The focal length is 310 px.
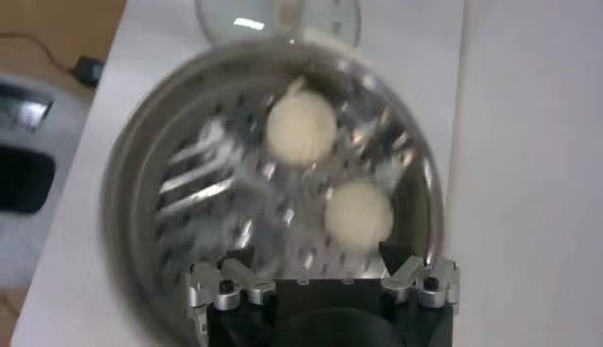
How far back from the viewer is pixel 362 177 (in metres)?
0.345

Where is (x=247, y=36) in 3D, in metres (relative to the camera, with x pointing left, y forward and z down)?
(0.090, 0.486, -0.220)

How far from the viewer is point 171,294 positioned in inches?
11.02

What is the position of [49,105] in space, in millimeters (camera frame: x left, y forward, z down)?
(708, 858, -199)

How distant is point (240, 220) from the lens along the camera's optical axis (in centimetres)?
31.3

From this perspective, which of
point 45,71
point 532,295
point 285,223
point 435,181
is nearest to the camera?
point 435,181

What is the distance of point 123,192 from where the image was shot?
251 mm

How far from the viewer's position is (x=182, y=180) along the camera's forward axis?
301 millimetres

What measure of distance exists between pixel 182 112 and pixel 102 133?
0.204 meters

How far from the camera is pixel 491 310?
1.714 feet

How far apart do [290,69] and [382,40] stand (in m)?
0.303

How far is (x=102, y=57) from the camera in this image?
3.568 feet

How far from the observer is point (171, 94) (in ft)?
0.834

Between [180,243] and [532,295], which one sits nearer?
[180,243]

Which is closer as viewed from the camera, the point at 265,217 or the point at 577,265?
the point at 265,217

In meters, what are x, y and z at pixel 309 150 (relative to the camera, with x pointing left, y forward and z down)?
(-0.004, 0.308, -0.026)

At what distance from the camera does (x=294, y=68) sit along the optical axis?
12.50 inches

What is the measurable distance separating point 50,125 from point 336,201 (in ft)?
2.983

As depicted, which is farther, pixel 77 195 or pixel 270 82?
pixel 77 195

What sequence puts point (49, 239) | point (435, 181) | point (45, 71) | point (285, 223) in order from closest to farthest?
point (435, 181), point (285, 223), point (49, 239), point (45, 71)

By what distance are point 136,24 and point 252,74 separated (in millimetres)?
267

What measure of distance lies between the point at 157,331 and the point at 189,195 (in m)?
0.119

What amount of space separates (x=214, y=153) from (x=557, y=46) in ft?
2.342
